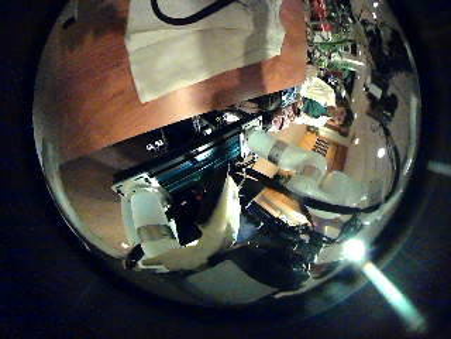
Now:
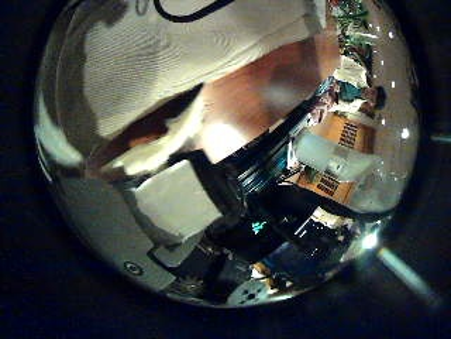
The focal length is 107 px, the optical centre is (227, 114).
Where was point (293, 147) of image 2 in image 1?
[245, 138]
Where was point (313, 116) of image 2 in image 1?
[274, 123]
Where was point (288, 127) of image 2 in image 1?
[241, 122]
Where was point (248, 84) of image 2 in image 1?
[204, 86]
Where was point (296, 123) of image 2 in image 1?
[250, 120]
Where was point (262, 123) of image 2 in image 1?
[210, 105]
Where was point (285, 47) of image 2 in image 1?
[229, 71]
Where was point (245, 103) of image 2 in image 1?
[202, 94]
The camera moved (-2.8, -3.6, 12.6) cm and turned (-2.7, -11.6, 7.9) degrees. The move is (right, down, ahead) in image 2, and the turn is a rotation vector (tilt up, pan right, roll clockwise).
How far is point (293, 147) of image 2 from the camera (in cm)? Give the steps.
In image 1: (245, 138)
Lens distortion: too large to triangulate
Depth by eye ≈ 26.8 cm
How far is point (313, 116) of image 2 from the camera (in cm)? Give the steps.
In image 1: (274, 123)
Lens distortion: too large to triangulate
Depth by eye ≈ 57.6 cm
